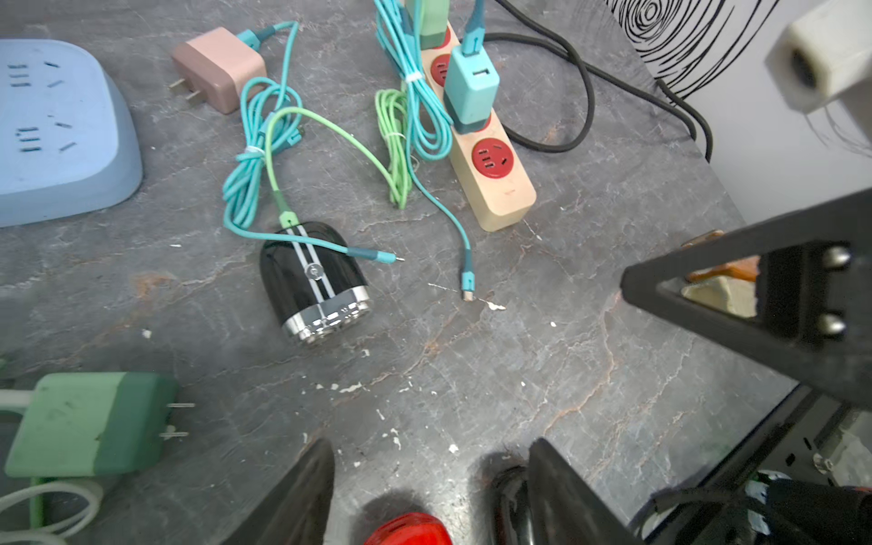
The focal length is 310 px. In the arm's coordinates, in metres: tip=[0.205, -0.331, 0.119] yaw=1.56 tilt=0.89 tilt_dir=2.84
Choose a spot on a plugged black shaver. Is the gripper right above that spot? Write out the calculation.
Plugged black shaver: pixel (311, 279)
Where the gripper would land: (375, 425)
Offset right in the image ≈ -0.048 m
Offset up in the image ≈ 0.076 m
Image right, in the arm's axes = (cos(yaw), sin(yaw)) = (cos(1.56), sin(1.56)) = (0.011, 1.000)
Image up, in the arm's axes = (-sin(yaw), cos(yaw)) = (-1.000, 0.011)
Move = offset right · image right + offset up · image up = -0.048 · (0.011, 1.000) + 0.076 · (-1.000, 0.011) = (-0.077, -0.047) m
Target = tip + move = (0.205, -0.331) + (-0.077, -0.047) = (0.128, -0.378) m
Length of the move = √((-0.077)² + (-0.047)²) = 0.090 m
Lined up (within 0.02 m)? 0.090 ≥ 0.02, so no
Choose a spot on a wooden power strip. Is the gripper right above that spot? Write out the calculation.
Wooden power strip: pixel (504, 207)
Where the gripper would land: (375, 425)
Offset right in the image ≈ 0.090 m
Offset up in the image ≈ 0.150 m
Image right, in the arm's axes = (cos(yaw), sin(yaw)) = (cos(1.56), sin(1.56)) = (0.011, 1.000)
Image up, in the arm's axes = (-sin(yaw), cos(yaw)) = (-1.000, 0.011)
Move = offset right · image right + offset up · image up = 0.090 · (0.011, 1.000) + 0.150 · (-1.000, 0.011) = (-0.149, 0.092) m
Target = tip + move = (0.205, -0.331) + (-0.149, 0.092) = (0.056, -0.239) m
Length of the move = √((-0.149)² + 0.092²) = 0.175 m
Lined up (within 0.02 m)? 0.175 ≥ 0.02, so no
